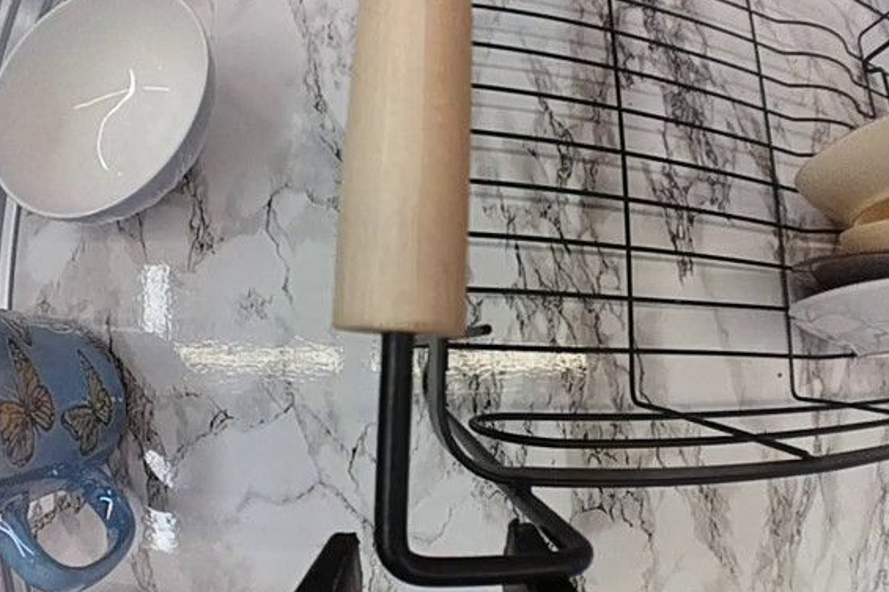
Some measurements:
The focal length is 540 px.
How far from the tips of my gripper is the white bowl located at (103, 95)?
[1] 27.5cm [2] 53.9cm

1

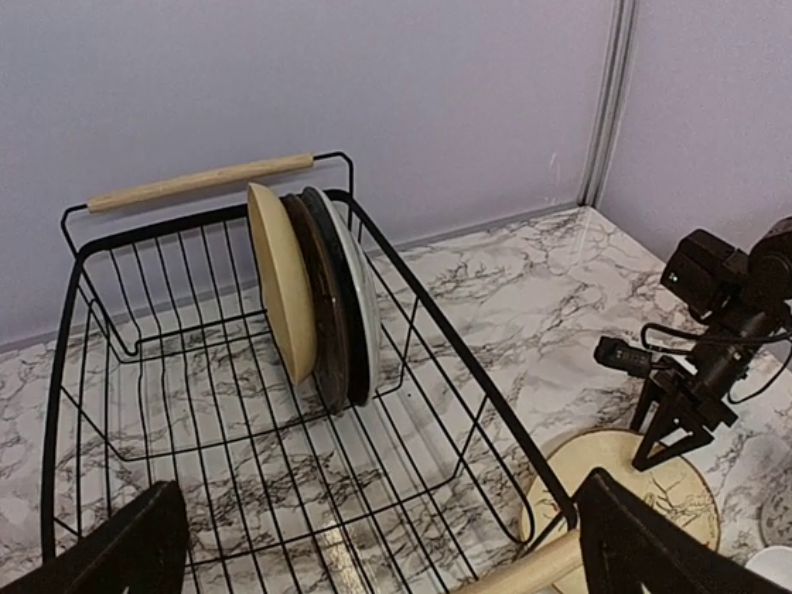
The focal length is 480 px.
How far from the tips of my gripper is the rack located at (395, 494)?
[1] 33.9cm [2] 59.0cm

1

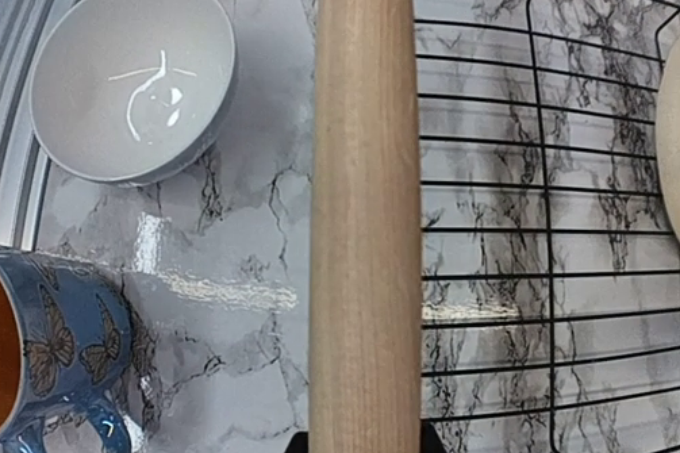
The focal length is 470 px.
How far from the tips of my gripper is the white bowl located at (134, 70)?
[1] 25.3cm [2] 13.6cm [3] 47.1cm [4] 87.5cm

1

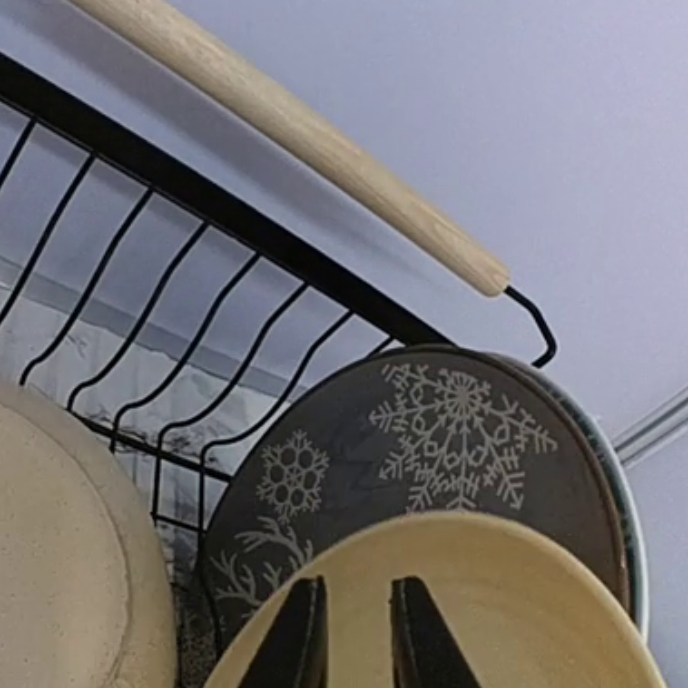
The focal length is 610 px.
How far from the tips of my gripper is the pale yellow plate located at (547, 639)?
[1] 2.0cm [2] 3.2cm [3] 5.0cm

3

